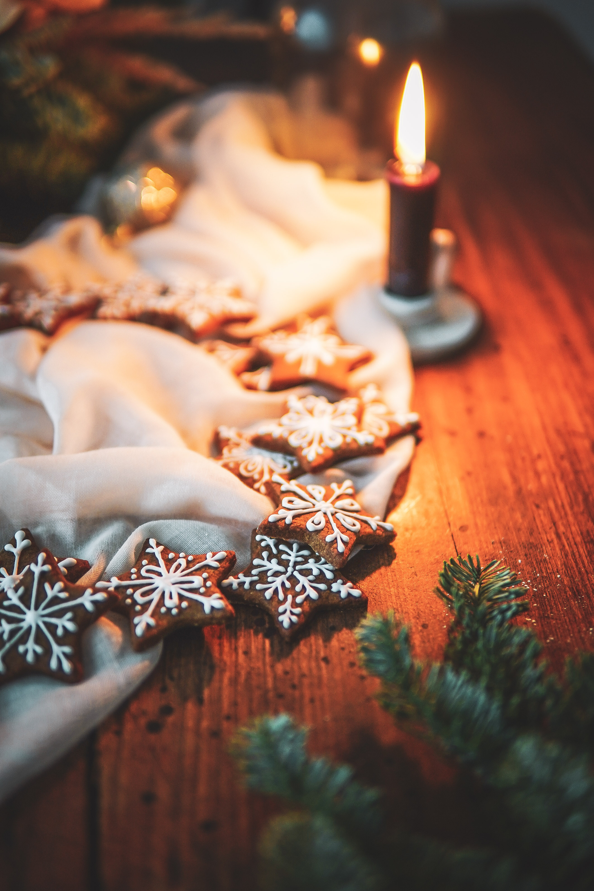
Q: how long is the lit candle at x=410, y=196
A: 10.4 centimeters
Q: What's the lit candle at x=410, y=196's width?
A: 1.9 centimeters
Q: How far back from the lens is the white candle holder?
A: 45.3 centimeters
